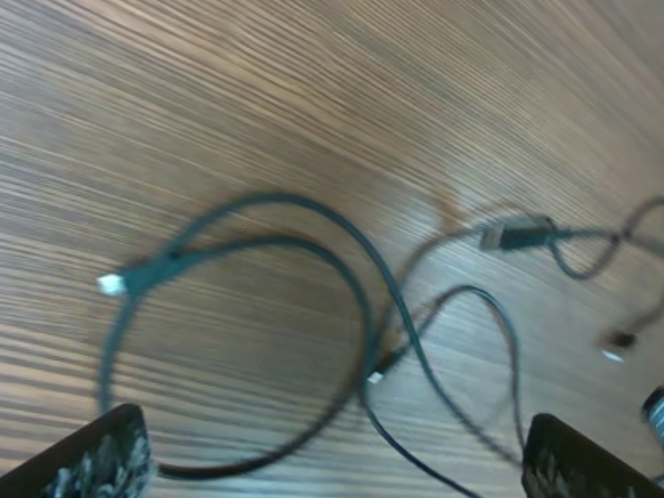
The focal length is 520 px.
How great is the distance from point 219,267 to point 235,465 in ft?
0.349

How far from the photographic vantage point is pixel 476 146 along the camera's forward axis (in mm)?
299

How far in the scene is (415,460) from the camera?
330 mm

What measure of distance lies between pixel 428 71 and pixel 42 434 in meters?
0.250

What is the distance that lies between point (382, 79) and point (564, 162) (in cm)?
15.3

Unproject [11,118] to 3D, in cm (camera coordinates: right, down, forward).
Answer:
(-11.7, -4.8, 19.1)

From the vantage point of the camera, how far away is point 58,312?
21.2 centimetres

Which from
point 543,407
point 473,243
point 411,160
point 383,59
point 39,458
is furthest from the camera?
point 543,407

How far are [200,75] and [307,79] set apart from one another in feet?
0.163

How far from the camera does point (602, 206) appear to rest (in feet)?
1.209

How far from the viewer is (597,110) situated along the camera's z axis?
1.128 feet

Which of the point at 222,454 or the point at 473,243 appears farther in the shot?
the point at 473,243

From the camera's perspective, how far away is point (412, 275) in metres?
0.296

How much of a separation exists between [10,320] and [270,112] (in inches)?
5.40

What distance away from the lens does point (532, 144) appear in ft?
1.052

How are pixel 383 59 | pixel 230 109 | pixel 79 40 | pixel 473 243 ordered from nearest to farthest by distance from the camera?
pixel 79 40 → pixel 230 109 → pixel 383 59 → pixel 473 243

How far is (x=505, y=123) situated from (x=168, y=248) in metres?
0.206

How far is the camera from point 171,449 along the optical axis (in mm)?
248

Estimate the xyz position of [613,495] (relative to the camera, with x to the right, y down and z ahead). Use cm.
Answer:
(3.7, 3.2, 6.6)

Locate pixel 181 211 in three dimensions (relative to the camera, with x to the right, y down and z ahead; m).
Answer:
(-0.065, -0.016, 0.227)

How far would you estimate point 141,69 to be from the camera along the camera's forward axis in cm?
20.8

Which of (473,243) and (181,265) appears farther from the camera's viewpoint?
(473,243)
